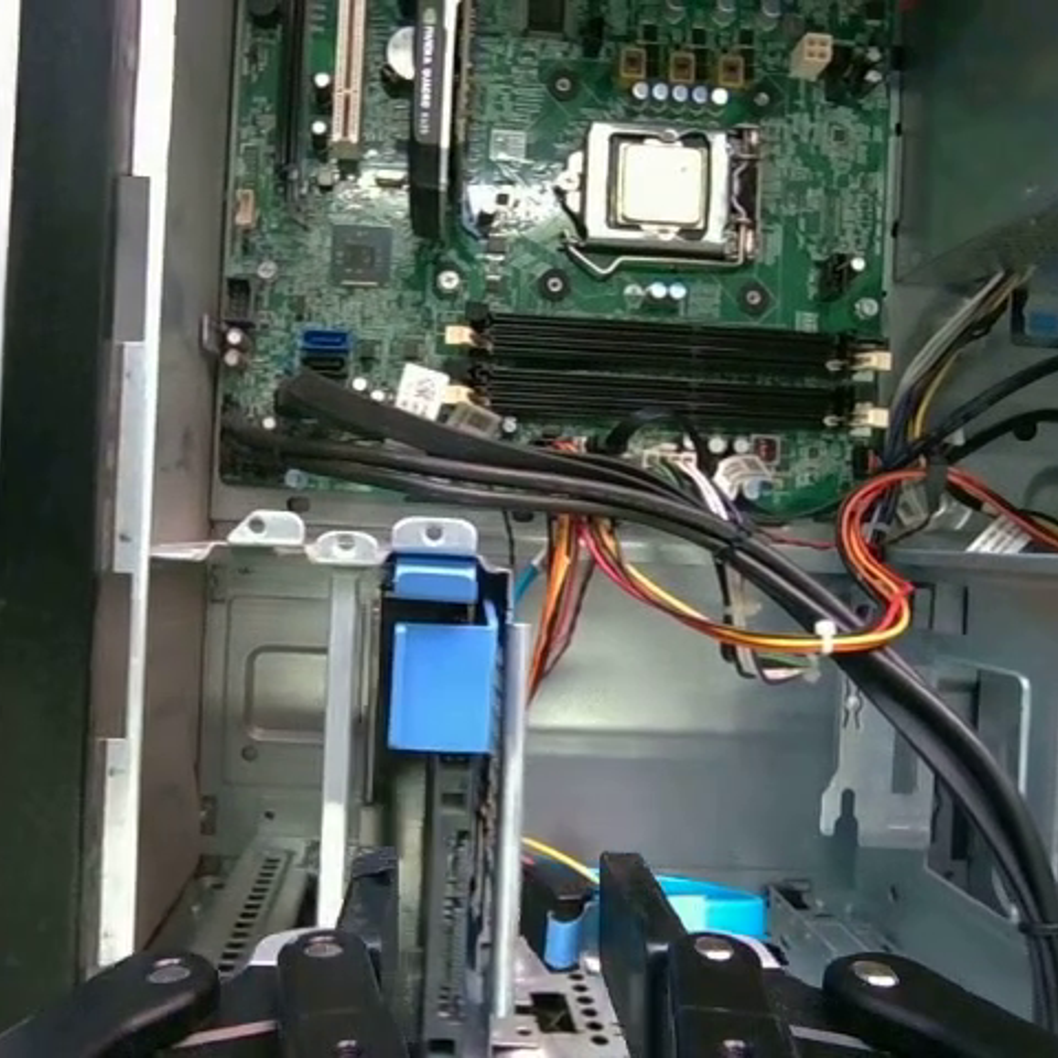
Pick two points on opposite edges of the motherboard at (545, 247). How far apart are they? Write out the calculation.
Real size: about 24.6 cm
Edge pixels: (228, 238), (885, 258)
Size in pixels = sqrt((885 - 228)^2 + (258 - 238)^2) = 657 px
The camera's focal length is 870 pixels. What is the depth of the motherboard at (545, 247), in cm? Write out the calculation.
Depth = focal length * real size / size in pixels = 870 * 24.6 / 657 = 32.6 cm
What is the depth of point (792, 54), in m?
0.324
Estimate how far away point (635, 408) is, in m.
0.313
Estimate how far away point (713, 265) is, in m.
0.322
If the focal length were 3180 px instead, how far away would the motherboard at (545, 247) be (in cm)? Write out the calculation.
Depth = focal length * real size / size in pixels = 3180 * 24.6 / 657 = 119.1 cm
